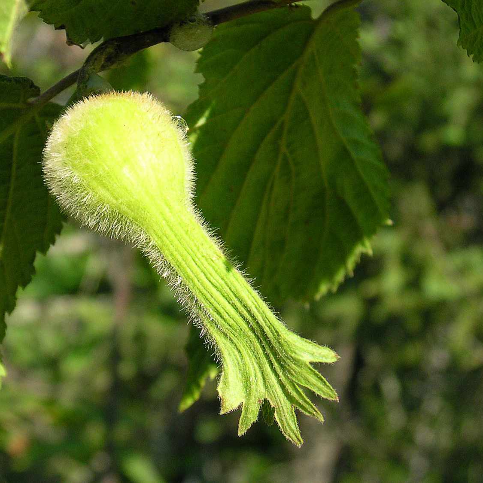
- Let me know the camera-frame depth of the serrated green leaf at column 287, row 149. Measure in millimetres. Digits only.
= 165
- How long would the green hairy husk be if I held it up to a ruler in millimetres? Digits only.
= 53
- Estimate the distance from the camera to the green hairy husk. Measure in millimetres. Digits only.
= 127
